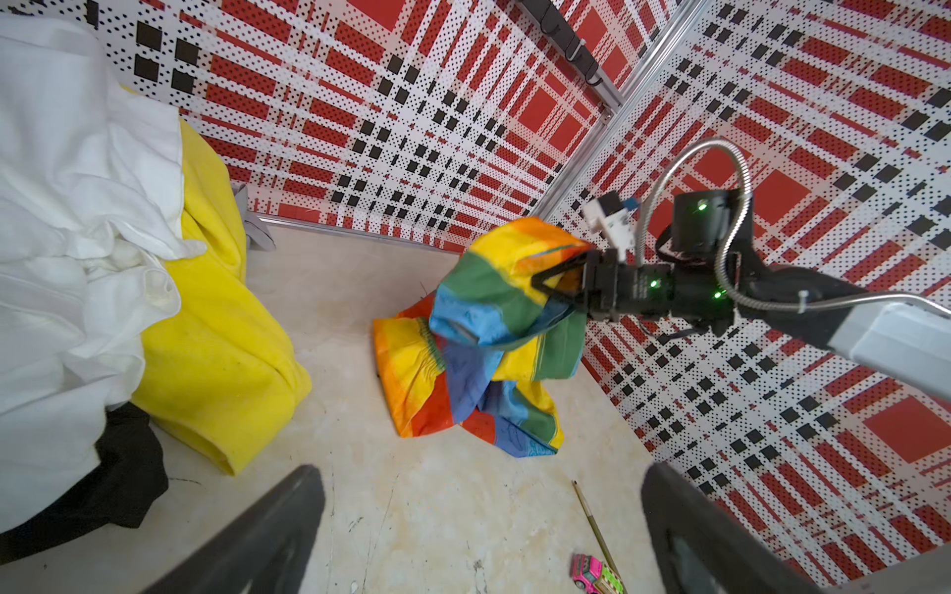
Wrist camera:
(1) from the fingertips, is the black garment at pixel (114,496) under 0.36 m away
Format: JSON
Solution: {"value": true}
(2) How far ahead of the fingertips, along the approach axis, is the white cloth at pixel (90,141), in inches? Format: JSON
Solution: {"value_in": 7.6}
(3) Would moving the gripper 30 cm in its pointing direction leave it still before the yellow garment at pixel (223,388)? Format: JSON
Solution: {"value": false}
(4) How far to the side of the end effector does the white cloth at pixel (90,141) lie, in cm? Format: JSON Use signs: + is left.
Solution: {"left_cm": 26.6}
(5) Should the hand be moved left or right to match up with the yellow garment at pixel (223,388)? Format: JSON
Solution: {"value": "left"}
